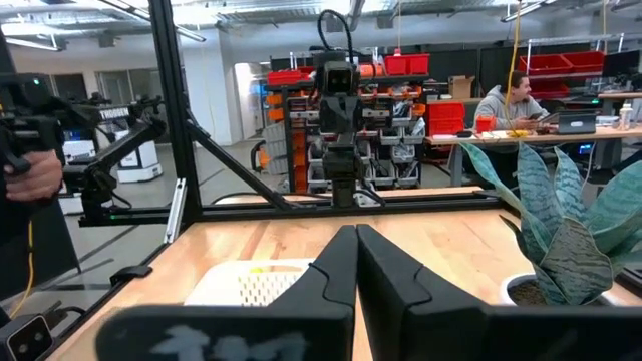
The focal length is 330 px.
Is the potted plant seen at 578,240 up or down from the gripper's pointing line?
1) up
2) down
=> 2
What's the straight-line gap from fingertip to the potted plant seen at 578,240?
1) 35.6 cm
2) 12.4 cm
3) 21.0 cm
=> 3
